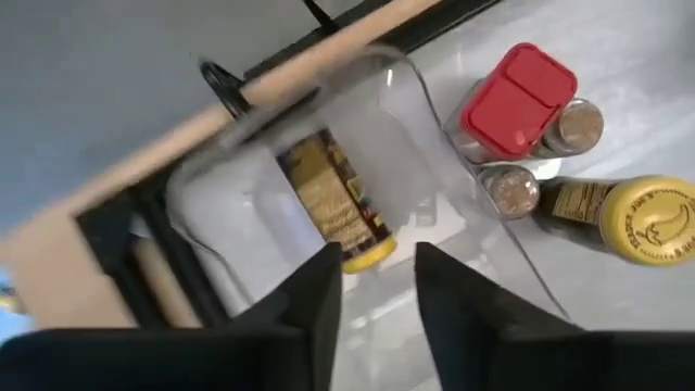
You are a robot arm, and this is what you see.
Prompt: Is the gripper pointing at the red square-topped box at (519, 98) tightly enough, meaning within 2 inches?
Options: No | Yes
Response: No

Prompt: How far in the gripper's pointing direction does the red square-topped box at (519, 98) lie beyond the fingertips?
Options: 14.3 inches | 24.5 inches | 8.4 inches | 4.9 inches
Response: 4.9 inches

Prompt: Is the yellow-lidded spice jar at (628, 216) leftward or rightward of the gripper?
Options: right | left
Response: right

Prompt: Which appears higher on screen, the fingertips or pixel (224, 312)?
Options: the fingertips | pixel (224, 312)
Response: the fingertips

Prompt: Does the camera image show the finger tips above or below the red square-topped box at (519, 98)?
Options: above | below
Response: below

